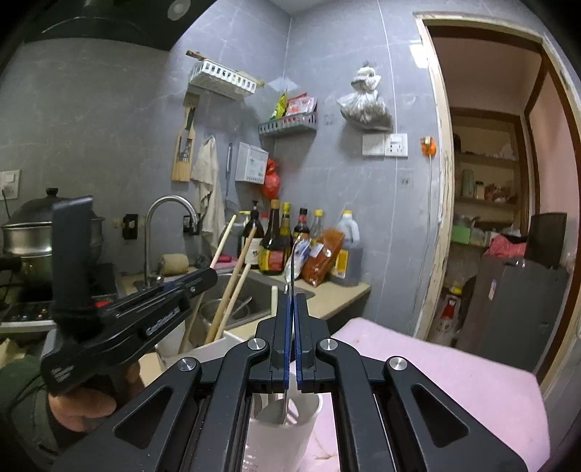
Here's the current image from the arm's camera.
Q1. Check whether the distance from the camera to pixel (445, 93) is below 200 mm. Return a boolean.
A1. false

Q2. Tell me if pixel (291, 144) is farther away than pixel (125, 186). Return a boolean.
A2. true

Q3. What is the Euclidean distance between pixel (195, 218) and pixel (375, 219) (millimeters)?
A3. roughly 583 mm

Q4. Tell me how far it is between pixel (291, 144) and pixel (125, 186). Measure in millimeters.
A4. roughly 721 mm

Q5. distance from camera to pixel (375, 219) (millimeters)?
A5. roughly 742 mm

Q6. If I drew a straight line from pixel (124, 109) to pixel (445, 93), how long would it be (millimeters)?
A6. roughly 1123 mm

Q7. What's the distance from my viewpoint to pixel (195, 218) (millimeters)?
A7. roughly 544 mm

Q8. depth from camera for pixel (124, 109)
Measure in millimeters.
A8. roughly 485 mm

